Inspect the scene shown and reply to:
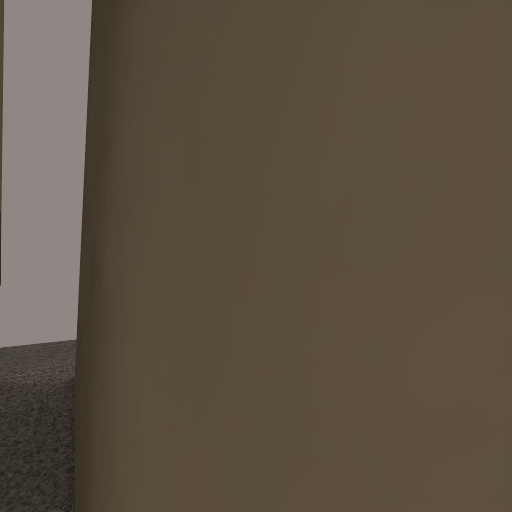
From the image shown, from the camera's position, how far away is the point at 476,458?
0.119 ft

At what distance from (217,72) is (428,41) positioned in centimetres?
8.7

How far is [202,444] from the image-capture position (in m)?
0.108

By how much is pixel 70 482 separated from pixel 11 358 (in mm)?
1327

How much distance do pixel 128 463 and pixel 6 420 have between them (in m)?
1.882

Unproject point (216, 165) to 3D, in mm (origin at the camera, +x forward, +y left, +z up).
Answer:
(107, 15, 34)

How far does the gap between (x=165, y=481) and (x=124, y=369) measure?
0.139 m

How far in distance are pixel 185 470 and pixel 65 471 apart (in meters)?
1.631

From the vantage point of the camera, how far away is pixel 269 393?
0.074 m

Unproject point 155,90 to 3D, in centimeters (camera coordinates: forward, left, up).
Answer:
(19.6, 7.0, 11.5)

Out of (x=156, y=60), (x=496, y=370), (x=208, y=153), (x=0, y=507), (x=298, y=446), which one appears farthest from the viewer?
(x=0, y=507)

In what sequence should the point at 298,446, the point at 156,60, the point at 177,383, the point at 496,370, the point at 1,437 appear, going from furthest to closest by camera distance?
the point at 1,437, the point at 156,60, the point at 177,383, the point at 298,446, the point at 496,370

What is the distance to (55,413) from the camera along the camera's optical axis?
1575 millimetres

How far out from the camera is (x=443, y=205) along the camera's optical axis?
4.1 cm

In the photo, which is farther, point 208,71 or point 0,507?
point 0,507

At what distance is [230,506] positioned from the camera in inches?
3.48

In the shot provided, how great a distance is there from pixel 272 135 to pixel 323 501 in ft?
0.280

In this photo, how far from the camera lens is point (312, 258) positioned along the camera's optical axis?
0.062 meters

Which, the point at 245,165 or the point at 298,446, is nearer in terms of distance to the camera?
the point at 298,446

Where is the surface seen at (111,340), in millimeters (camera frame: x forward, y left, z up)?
(349, 179, -105)

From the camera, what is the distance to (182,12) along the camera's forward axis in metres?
0.150

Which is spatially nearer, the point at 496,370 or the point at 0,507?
the point at 496,370

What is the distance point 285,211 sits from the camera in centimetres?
7.1
